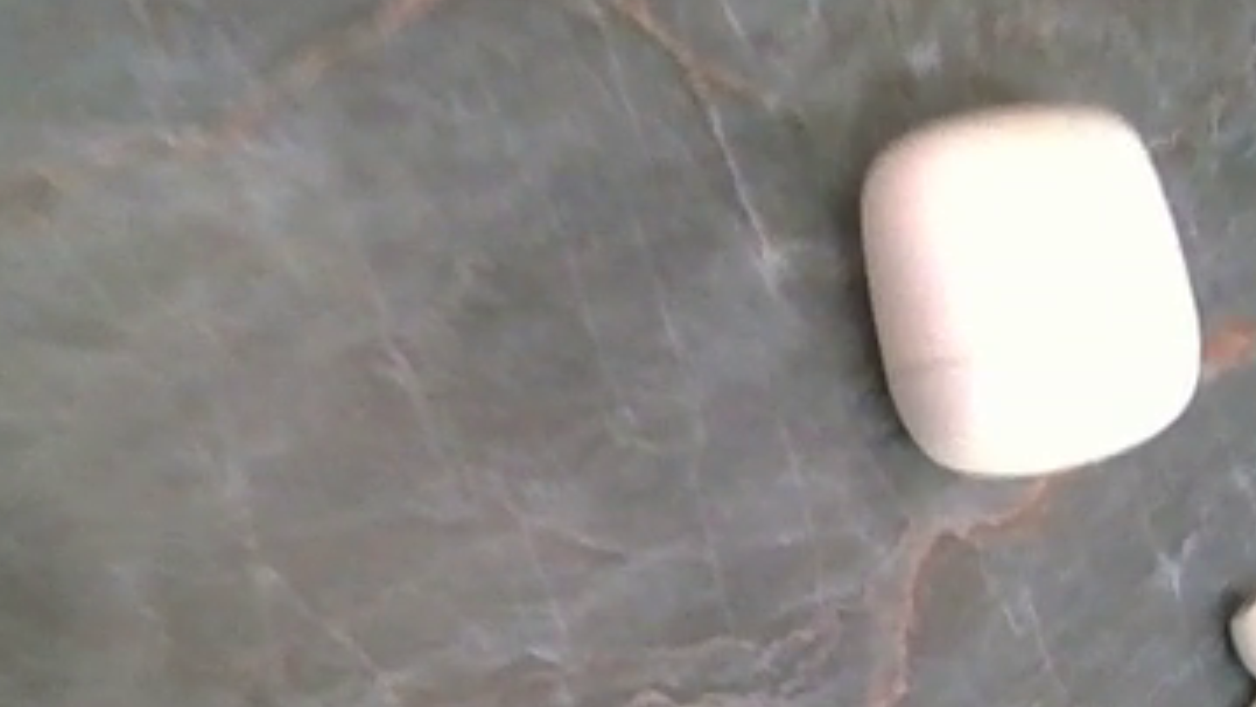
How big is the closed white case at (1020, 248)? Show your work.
Actual size ≈ 4.5 cm
Edge pixels: (990, 111), (1069, 467)
Size in pixels = √((1069 - 990)² + (467 - 111)²) = 365 px
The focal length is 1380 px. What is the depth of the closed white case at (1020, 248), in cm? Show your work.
Depth = focal length · actual size / size in pixels = 1380 · 4.5 / 365 = 17.0 cm
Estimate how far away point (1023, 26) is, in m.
0.193
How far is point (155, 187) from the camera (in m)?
0.139
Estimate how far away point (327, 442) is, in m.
0.145
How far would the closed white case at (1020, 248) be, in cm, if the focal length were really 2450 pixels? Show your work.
Depth = focal length · actual size / size in pixels = 2450 · 4.5 / 365 = 30.2 cm
